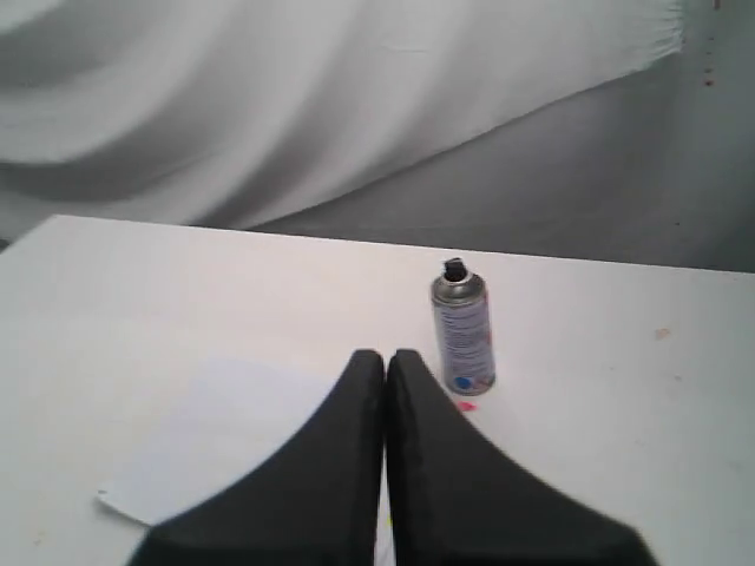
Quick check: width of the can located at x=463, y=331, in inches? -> 2.2 inches
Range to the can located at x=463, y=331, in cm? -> 59.7 centimetres
